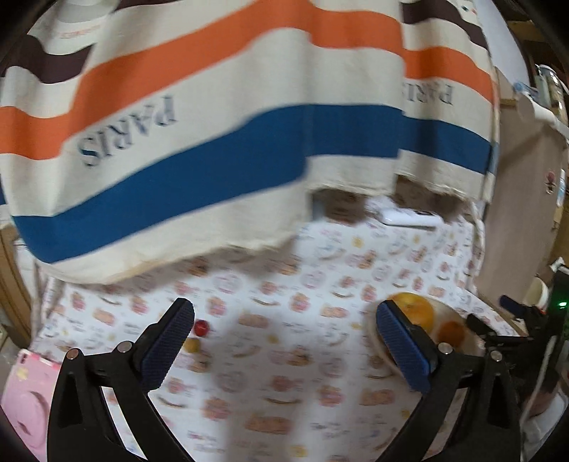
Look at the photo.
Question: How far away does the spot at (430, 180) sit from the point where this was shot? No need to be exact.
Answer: 291 mm

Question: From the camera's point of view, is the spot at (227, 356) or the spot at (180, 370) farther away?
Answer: The spot at (227, 356)

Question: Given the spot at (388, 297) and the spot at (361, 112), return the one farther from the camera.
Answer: The spot at (388, 297)

